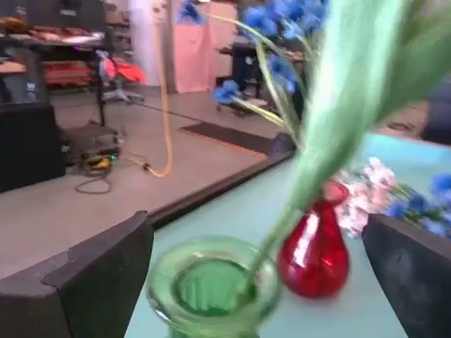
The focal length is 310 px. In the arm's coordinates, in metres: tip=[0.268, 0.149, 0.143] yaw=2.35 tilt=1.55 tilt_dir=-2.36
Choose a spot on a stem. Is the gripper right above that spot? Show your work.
Stem: at (342, 113)
Going straight down, the gripper lands at: (257, 261)
Offset right in the image ≈ 0.018 m
Offset up in the image ≈ -0.011 m, after correcting for the viewing angle (in raw pixels, the point is above the landing spot)
Image right, in the arm's axes = (cos(yaw), sin(yaw)) = (cos(2.35), sin(2.35)) = (-0.703, 0.711)
Image up, in the arm's axes = (-sin(yaw), cos(yaw)) = (-0.711, -0.703)
Move = offset right * image right + offset up * image up = 0.018 * (-0.703, 0.711) + (-0.011) * (-0.711, -0.703) = (-0.005, 0.021) m
New position = tip + move = (0.268, 0.149) + (-0.005, 0.021) = (0.263, 0.170) m
Distance to move = sqrt((-0.005)^2 + 0.021^2) = 0.022 m
Lined up (within 0.02 m)? 0.022 >= 0.02, so no
